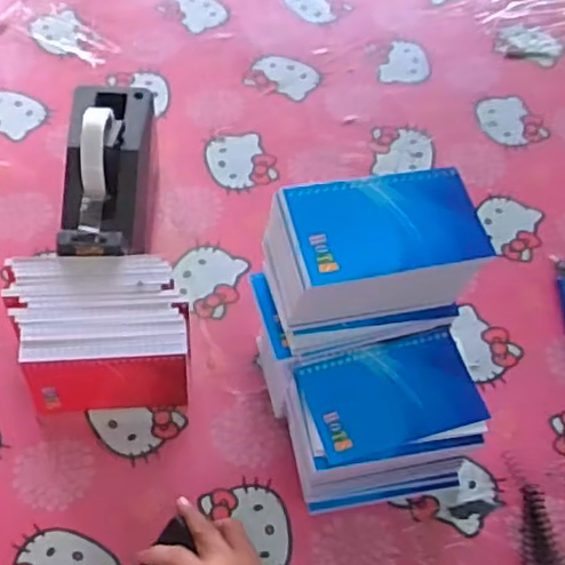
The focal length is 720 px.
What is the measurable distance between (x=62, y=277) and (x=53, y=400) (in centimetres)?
10.4

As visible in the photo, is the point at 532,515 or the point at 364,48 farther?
the point at 364,48

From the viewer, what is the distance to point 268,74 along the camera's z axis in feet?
2.859

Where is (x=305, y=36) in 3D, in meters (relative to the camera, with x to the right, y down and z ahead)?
(0.026, -0.301, 0.923)

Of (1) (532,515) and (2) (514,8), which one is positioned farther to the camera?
(2) (514,8)

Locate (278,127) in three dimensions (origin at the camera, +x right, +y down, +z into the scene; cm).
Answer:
(-0.6, -17.1, 82.1)

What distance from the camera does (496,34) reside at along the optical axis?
0.957 metres

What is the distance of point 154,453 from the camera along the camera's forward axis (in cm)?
59.3

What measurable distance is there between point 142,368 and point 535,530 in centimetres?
35.0

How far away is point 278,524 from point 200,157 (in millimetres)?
407

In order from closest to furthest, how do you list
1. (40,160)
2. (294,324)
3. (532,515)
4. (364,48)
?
(294,324) < (532,515) < (40,160) < (364,48)

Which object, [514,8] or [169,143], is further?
[514,8]

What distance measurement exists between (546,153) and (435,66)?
0.573ft

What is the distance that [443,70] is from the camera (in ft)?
2.966

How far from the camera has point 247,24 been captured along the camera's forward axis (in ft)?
3.012

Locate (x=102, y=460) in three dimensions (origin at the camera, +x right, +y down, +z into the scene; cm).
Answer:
(-15.2, 15.0, 58.3)

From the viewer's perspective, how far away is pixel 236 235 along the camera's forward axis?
72.7 centimetres

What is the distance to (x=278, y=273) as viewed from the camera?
54.6cm

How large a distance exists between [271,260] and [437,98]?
0.422 metres

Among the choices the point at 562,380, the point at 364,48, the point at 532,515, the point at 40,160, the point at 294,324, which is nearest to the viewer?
the point at 294,324

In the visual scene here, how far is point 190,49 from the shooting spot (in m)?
0.885

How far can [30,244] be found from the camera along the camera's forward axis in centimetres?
70.2

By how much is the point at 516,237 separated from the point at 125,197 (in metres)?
0.402
